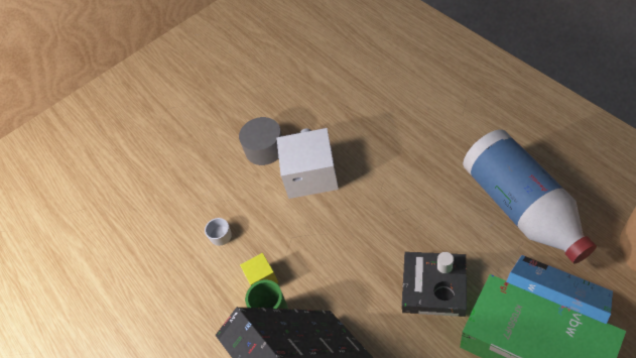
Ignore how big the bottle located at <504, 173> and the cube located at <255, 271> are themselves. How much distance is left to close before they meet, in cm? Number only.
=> 26.4
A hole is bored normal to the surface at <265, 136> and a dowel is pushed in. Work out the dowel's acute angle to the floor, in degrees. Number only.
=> 90
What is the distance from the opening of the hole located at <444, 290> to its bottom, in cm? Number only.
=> 1.6
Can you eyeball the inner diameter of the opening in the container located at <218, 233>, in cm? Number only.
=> 2.8
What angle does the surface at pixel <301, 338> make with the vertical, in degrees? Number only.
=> 30
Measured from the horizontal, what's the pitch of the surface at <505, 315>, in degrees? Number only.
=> 0
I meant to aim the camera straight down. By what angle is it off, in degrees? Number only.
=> 36
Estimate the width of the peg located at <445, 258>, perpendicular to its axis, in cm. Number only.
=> 1.7
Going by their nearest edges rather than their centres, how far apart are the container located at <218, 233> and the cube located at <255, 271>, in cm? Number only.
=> 5.3
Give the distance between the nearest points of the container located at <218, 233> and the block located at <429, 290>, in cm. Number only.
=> 21.8
